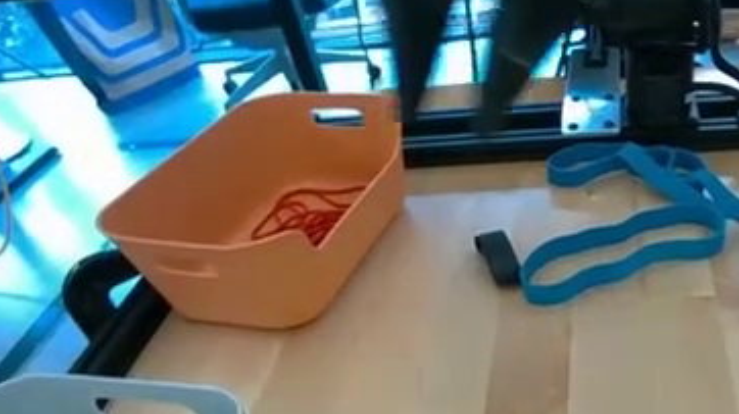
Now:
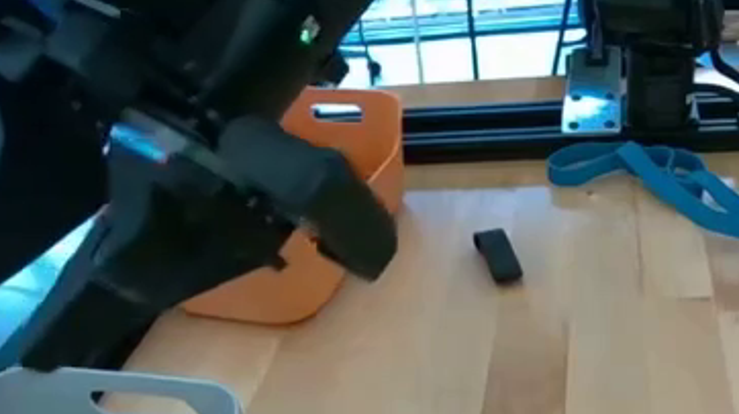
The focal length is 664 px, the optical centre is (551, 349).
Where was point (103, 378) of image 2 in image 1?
[107, 385]
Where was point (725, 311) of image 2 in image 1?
[728, 309]
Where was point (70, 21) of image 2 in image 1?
moved
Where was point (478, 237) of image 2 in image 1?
[479, 239]
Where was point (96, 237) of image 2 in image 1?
moved
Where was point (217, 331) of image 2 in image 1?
[220, 337]
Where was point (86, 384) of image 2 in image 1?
[91, 391]
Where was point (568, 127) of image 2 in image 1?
[568, 128]
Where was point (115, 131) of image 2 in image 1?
moved
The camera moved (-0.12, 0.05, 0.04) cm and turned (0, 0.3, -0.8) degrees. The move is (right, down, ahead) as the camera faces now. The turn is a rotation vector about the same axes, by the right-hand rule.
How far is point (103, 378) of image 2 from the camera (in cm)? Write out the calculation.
In image 1: (107, 385)
Lens distortion: small
With the camera's turn undone = (107, 385) rotated by (0, -0.3, 0.8) degrees = (101, 379)
Parallax in x = 101 - 103 = -2 px, too small to triangulate
Estimated depth ≈ 30.2 cm
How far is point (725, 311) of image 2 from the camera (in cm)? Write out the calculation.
In image 1: (728, 309)
Lens distortion: small
With the camera's turn undone = (728, 309) rotated by (0, -0.3, 0.8) degrees = (725, 312)
Parallax in y = 312 - 311 = 1 px, too small to triangulate
Estimated depth ≈ 41.0 cm
